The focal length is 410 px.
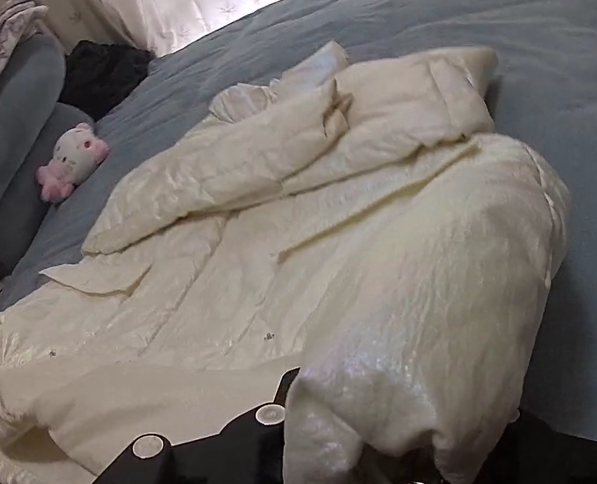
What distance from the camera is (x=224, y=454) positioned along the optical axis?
0.07 metres

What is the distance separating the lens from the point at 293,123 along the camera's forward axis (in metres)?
0.47

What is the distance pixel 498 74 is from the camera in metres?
0.52

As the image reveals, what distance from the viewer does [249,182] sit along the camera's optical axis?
1.554 ft

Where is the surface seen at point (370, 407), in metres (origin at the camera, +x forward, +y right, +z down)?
(0.069, 0.012, 0.029)

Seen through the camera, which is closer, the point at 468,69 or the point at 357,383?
the point at 357,383

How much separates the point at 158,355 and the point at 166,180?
25.8 cm

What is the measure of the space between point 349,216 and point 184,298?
19.0 cm

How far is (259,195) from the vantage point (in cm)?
47.4

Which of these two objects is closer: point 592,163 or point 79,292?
point 592,163

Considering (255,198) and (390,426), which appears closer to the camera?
(390,426)

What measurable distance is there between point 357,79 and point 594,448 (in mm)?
501

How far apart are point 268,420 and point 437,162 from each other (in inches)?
13.83

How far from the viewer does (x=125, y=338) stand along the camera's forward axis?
401 mm

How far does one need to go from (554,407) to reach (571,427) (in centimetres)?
2.1

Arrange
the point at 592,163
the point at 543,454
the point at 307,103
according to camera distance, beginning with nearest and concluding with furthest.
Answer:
the point at 543,454
the point at 592,163
the point at 307,103

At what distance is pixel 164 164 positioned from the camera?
0.56m

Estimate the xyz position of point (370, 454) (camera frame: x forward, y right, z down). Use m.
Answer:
(0.071, 0.012, 0.041)

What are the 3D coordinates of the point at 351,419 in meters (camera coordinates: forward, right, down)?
(0.070, 0.009, 0.032)

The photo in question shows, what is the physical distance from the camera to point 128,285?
18.48 inches

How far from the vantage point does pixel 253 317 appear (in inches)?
14.25

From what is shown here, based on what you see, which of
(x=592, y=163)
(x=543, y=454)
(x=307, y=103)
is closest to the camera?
(x=543, y=454)

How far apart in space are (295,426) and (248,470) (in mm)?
13
